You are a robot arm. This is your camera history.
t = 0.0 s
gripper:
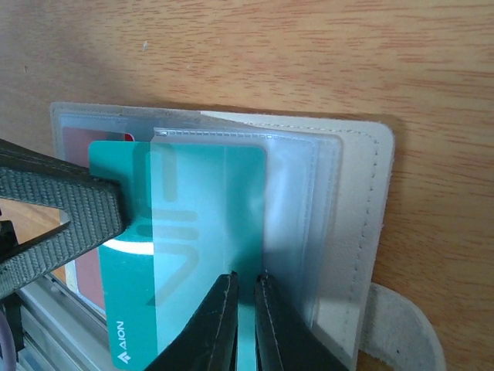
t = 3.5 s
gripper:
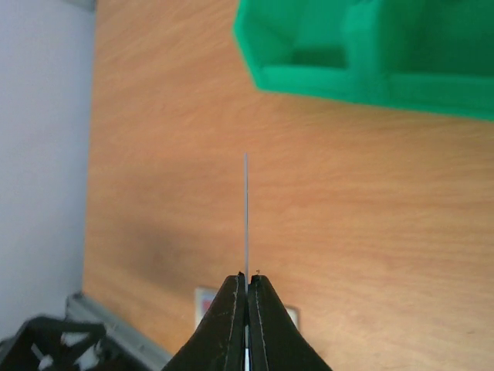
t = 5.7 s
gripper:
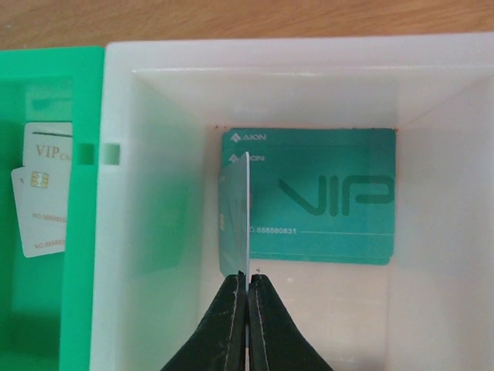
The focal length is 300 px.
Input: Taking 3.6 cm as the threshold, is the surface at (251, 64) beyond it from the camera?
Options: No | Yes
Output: Yes
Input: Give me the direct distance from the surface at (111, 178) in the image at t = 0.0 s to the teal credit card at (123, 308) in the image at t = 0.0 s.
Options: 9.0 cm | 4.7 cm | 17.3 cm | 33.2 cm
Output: 4.7 cm
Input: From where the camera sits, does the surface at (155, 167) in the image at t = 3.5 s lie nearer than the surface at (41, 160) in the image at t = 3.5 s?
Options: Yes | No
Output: Yes
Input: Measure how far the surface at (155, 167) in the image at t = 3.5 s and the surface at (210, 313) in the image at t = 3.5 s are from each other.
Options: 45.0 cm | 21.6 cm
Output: 45.0 cm
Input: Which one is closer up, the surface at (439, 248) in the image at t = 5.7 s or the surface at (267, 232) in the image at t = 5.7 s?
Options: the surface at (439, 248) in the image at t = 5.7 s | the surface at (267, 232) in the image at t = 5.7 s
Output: the surface at (439, 248) in the image at t = 5.7 s
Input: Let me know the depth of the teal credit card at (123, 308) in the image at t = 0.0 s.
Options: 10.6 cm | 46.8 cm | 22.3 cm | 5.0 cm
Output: 10.6 cm
